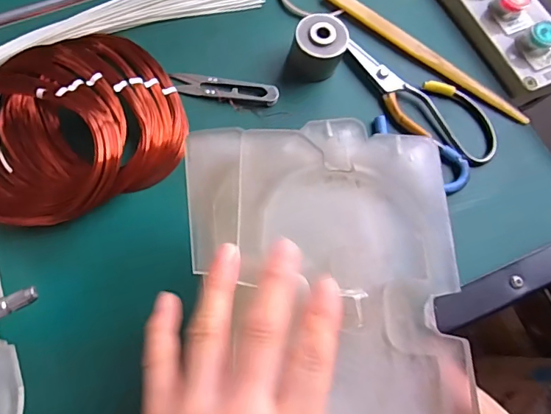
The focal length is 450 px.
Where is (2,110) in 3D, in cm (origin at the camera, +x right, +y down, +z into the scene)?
(-25.0, -8.7, 37.0)

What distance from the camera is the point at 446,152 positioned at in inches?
16.73

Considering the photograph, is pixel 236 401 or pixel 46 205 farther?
pixel 46 205

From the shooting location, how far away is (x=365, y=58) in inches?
17.07

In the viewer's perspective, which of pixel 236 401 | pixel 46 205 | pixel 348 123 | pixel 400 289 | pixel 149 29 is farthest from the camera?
pixel 149 29

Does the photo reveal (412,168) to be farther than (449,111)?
No

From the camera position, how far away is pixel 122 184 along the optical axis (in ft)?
1.188

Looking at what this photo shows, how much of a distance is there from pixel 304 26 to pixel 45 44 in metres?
0.247

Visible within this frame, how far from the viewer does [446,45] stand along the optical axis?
19.20 inches

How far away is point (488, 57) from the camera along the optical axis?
46.4cm

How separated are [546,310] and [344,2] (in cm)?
100.0

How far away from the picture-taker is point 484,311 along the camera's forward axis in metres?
0.389

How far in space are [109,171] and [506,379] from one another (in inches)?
38.27

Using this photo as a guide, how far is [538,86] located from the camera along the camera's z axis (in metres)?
0.446

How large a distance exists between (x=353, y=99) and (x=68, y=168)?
0.271m

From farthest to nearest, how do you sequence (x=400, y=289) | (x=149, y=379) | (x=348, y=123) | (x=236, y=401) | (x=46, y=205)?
(x=46, y=205) > (x=348, y=123) > (x=400, y=289) > (x=149, y=379) > (x=236, y=401)

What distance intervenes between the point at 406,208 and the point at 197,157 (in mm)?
121

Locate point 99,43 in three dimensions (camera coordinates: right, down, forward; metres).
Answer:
(-0.163, -0.151, 0.381)

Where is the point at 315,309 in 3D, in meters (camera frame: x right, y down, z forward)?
(0.016, 0.044, 0.204)

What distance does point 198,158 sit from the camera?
26.4 cm

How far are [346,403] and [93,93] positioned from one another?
0.303 m

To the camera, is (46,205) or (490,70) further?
(490,70)

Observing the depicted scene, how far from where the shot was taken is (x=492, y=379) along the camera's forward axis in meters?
1.036
